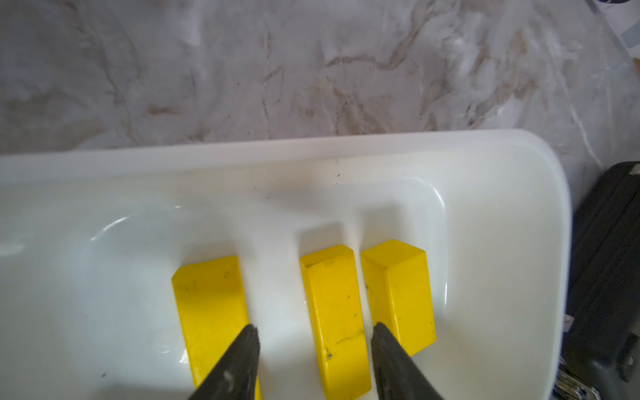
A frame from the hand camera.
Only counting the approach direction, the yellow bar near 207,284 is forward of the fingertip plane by 15 millimeters.
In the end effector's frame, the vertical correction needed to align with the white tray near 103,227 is 36 millimeters up.
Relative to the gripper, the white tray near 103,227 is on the left.
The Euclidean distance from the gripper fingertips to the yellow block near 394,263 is 56 millimeters.
